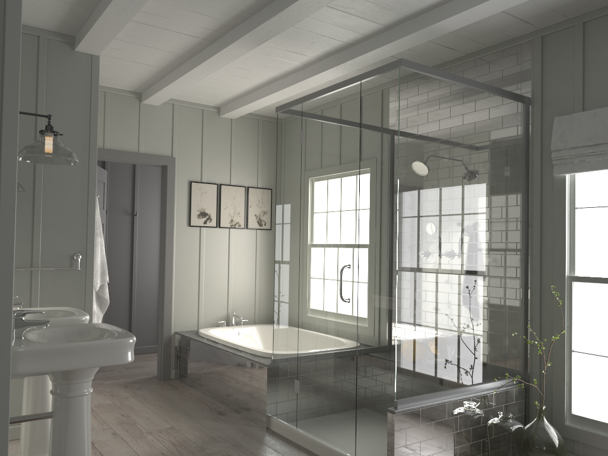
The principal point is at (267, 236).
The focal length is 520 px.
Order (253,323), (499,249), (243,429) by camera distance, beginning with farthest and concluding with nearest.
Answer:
(253,323) > (243,429) > (499,249)

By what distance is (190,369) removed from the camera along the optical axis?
489 cm

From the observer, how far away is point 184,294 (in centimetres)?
528

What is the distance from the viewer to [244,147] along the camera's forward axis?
5.68 m

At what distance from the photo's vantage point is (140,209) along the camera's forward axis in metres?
6.39

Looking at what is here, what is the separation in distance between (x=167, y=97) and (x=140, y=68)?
0.50 m

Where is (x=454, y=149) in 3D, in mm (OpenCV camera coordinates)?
(1115, -517, 3124)

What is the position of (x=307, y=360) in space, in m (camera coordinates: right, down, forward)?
(0.27, 0.83, 3.50)

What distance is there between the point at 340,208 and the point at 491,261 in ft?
3.34

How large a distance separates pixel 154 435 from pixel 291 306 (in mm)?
1299

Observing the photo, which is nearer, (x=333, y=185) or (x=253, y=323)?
(x=333, y=185)

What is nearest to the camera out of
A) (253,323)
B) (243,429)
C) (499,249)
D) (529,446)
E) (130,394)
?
(529,446)

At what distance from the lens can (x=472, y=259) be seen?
320cm

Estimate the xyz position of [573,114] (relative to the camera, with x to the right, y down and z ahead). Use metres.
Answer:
(1.89, -0.75, 3.24)

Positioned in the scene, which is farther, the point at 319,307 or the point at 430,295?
the point at 319,307

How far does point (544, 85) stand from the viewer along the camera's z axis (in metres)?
3.42

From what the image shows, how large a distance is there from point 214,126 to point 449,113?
2.92 meters

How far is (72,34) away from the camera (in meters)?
3.68

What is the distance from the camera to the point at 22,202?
3.54 m

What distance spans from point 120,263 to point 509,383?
4.43 meters

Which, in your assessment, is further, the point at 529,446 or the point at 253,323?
the point at 253,323

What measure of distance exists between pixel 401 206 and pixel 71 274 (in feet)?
7.61

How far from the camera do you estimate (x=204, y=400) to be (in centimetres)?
448
